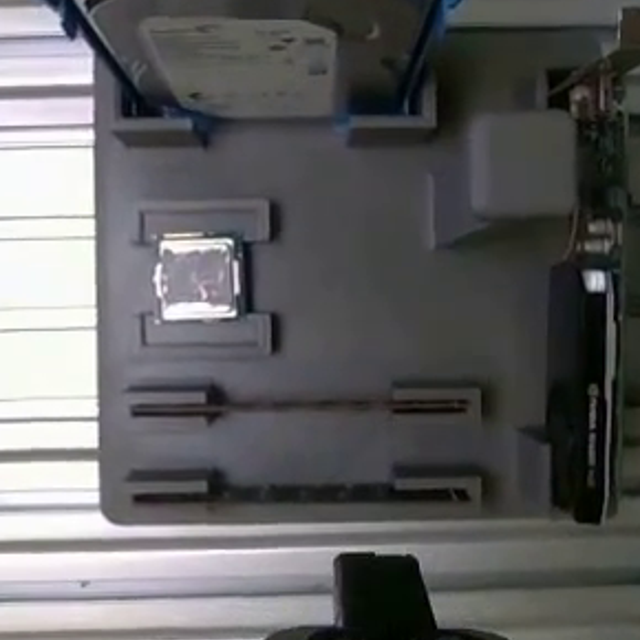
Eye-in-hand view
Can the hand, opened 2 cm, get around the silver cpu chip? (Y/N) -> N
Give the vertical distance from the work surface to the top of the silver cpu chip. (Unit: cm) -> Measured up from the work surface, the highest point of the silver cpu chip is at 1.9 cm.
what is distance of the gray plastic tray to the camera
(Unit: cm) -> Measured from the camera, the gray plastic tray is 36.9 cm away.
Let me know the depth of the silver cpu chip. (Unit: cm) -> Measured from the camera, the silver cpu chip is 35.7 cm away.
